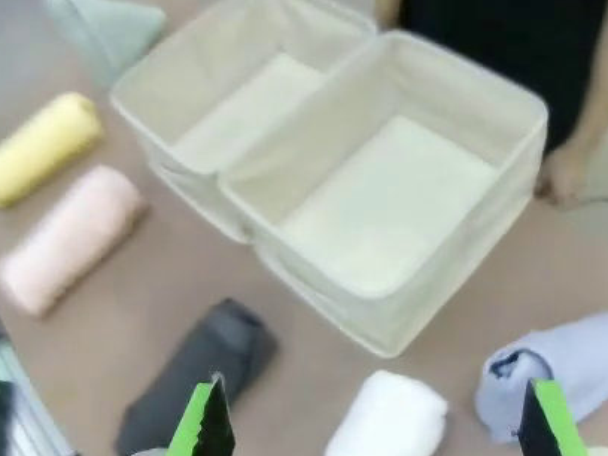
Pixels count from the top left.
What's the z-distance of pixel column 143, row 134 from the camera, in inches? 24.0in
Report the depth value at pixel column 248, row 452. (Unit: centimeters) 52.8cm
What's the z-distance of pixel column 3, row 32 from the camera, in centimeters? 276.3cm
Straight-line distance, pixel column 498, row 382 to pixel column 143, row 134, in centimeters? 47.0cm
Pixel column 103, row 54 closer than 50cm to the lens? No
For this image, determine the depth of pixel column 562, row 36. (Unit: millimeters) 605mm
